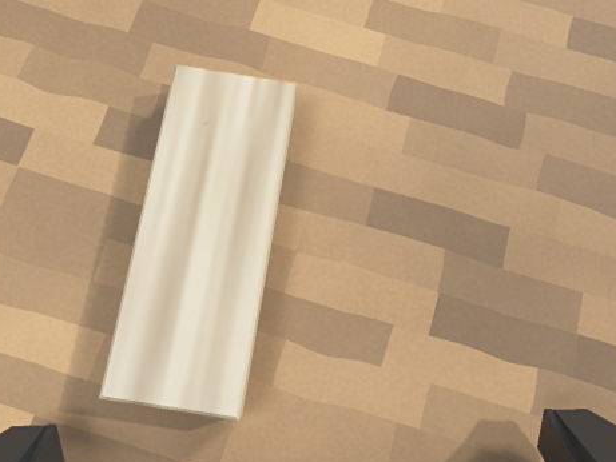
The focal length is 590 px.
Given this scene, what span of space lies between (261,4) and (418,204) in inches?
2.06

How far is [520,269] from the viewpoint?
0.365ft

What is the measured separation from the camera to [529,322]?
10.9cm

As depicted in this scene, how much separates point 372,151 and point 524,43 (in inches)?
1.59

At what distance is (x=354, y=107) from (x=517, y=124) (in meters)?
0.033

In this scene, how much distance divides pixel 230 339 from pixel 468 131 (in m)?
0.062

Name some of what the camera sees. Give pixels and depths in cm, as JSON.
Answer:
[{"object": "block", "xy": [202, 246], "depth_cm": 9.8}]

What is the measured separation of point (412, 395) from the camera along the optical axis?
0.106 meters

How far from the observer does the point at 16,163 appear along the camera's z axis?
0.111 meters

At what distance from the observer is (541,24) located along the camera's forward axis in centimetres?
12.3

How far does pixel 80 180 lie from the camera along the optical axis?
11.1 centimetres

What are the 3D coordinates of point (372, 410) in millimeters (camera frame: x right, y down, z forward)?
(11, 32, 105)

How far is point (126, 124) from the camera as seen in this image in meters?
0.113

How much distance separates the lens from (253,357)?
106 millimetres

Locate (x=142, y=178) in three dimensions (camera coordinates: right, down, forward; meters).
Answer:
(-0.031, -0.010, 0.111)
